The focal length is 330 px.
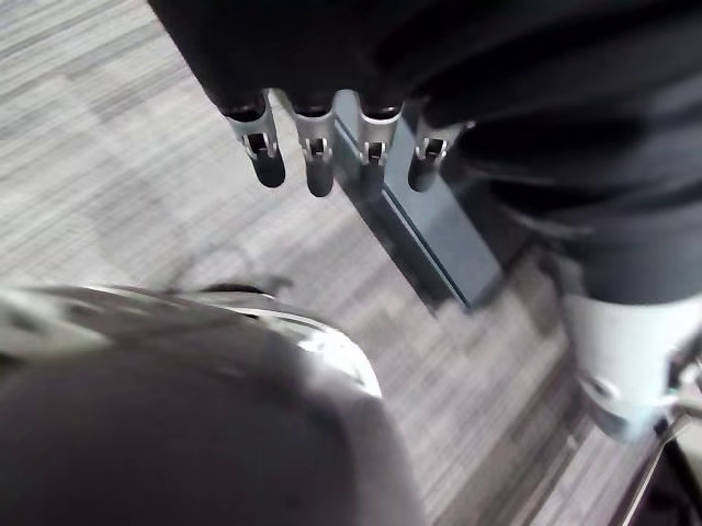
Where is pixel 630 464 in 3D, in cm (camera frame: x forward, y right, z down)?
(93.3, 75.6, 53.9)

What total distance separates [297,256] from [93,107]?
0.374 meters

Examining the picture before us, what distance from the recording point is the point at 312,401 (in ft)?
0.581

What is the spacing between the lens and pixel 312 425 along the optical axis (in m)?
0.165

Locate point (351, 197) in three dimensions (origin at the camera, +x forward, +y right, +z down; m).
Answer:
(0.653, -0.019, -0.147)

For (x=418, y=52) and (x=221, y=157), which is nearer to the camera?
(x=418, y=52)

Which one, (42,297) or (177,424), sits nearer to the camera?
(177,424)

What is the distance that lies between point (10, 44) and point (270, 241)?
453mm

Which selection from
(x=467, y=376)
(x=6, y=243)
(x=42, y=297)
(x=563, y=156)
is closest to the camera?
(x=563, y=156)

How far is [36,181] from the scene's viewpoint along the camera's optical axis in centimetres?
46.8

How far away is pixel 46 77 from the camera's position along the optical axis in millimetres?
475

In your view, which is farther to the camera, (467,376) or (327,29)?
(467,376)

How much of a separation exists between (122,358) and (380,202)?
57.2 centimetres

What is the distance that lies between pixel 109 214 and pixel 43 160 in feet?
0.354

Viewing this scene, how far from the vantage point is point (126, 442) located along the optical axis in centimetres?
12.4

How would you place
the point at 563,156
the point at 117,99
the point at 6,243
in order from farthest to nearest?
the point at 117,99 > the point at 6,243 > the point at 563,156

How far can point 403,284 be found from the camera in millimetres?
687

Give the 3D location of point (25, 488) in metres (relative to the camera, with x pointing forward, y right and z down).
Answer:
(0.104, -0.108, 0.070)

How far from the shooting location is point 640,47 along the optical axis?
4.5 centimetres

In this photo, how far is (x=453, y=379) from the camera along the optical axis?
2.369 feet

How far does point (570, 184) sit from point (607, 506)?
3.993ft

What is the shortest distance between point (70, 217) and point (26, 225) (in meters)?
0.052

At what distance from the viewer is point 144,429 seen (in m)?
0.129
